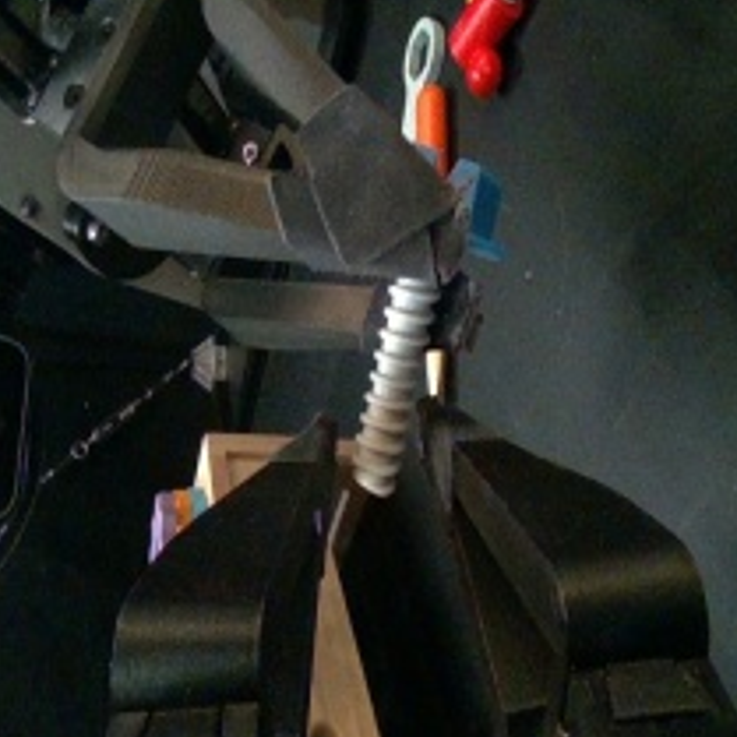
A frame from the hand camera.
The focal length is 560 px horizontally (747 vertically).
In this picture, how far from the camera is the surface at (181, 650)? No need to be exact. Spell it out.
Seven centimetres
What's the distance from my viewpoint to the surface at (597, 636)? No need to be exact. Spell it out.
Seven centimetres
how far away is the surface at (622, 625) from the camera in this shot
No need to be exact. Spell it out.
Seven centimetres
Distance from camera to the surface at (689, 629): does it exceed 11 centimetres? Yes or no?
No
